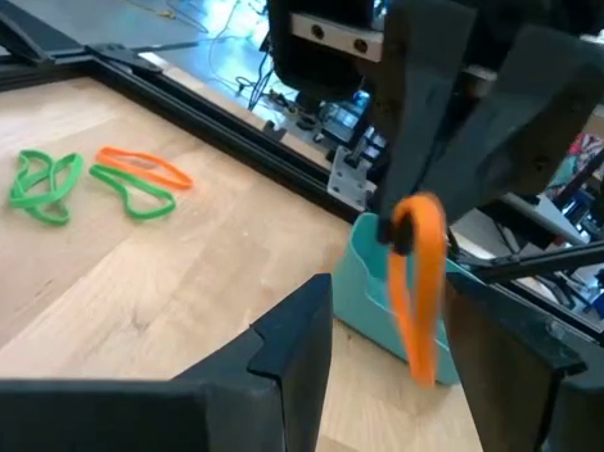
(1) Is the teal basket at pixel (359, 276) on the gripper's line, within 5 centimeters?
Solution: Nope.
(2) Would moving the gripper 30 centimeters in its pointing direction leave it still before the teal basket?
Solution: Nope.
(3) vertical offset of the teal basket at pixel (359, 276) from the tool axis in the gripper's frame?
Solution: 8.7 centimeters down.
